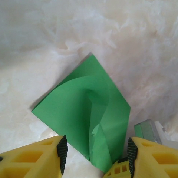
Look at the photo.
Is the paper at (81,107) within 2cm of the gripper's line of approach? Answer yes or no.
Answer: No.
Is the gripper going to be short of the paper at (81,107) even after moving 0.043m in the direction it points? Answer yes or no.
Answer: Yes.
